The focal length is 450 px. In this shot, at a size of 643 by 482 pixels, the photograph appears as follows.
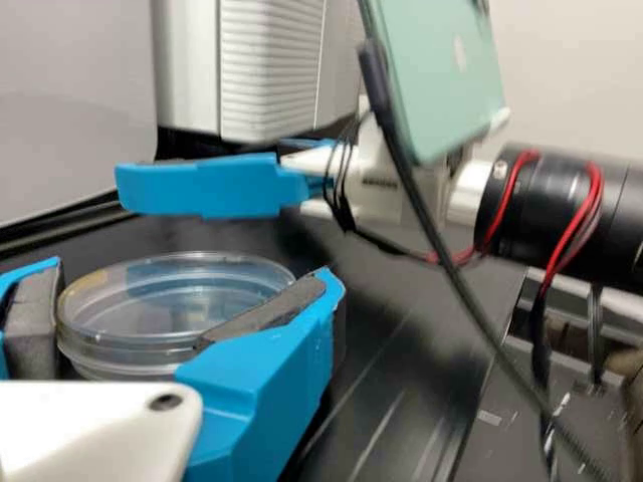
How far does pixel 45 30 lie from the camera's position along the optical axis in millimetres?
288

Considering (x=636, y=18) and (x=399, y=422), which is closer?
(x=399, y=422)

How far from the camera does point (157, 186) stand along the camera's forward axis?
0.251 m

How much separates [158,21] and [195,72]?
5.1 centimetres

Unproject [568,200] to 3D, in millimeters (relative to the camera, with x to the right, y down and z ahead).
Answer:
(100, -15, 182)

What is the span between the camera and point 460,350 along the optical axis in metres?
0.196

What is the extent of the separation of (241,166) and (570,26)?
62.9 centimetres

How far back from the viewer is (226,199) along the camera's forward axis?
9.85 inches

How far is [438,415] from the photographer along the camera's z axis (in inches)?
6.26

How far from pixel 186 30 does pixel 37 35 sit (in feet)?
0.444

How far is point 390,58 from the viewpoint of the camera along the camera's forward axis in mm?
139

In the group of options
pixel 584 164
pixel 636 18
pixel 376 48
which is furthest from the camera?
pixel 636 18

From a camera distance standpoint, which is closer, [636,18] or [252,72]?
[252,72]

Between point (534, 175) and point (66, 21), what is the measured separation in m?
0.302

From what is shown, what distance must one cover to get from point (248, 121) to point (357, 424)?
1.063 ft

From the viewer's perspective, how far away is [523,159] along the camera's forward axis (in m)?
0.194

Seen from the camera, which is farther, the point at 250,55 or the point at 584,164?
the point at 250,55

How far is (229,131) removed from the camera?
0.422 meters

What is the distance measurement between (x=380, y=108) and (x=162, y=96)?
0.343 m

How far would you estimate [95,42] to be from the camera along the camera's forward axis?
0.324 meters

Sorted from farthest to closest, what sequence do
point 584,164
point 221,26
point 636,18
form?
1. point 636,18
2. point 221,26
3. point 584,164

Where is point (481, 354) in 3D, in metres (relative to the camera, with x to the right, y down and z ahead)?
(0.070, 0.050, 0.195)

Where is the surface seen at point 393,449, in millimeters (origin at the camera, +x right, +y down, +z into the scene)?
(24, 67, 144)
